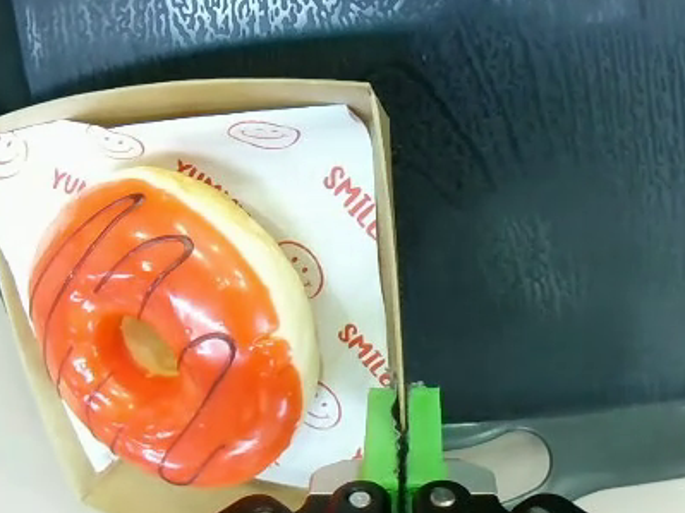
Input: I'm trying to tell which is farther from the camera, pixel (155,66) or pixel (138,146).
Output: The more distant is pixel (155,66).
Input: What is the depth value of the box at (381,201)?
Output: I'd say 14.4cm.
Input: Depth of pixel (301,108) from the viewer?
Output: Around 13.8cm.
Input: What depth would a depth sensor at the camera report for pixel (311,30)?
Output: Around 16.5cm.
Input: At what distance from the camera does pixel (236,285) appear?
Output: 13.9cm or so.
